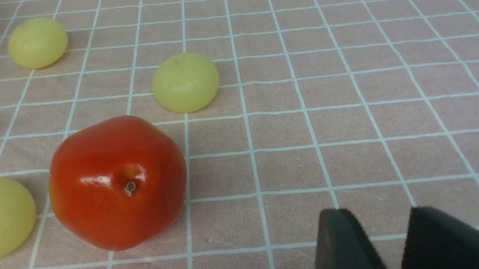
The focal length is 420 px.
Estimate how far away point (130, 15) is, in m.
0.46
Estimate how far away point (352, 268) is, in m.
0.09
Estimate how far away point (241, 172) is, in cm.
29.6
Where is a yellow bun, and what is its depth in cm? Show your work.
Pixel: (185, 82)
Edge pixels: (152, 82), (219, 82)
Size in pixels = 219 - 152 = 67 px
Actual size: about 5.3 cm
Depth = focal length * actual size / size in pixels = 420 * 5.3 / 67 = 33.2 cm
